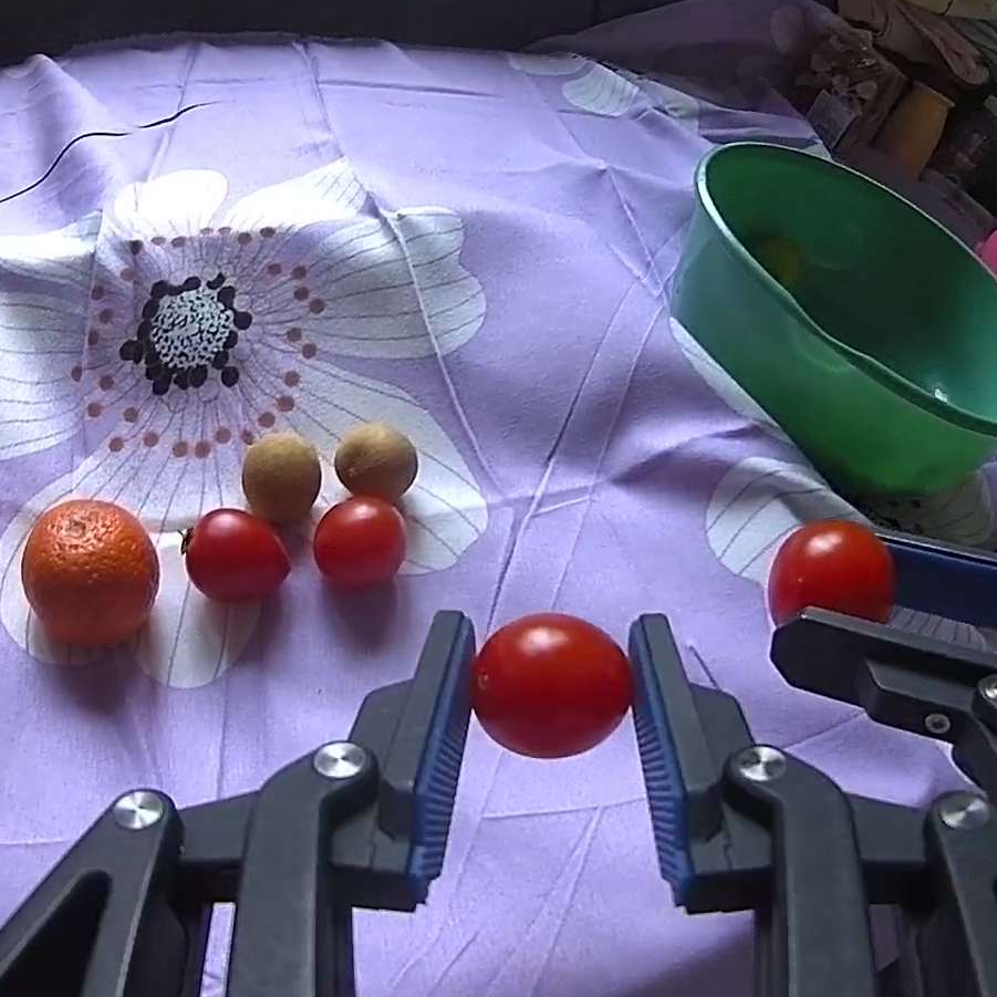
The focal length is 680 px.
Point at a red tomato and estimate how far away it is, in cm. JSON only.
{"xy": [548, 681], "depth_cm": 10.5}
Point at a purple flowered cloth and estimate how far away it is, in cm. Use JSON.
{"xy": [7, 291], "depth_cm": 19.1}
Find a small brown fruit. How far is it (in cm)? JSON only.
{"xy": [376, 461], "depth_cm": 20.6}
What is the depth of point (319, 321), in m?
0.24
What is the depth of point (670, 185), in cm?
38.4
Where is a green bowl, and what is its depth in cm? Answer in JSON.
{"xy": [868, 331], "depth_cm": 36.8}
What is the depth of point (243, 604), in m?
0.18
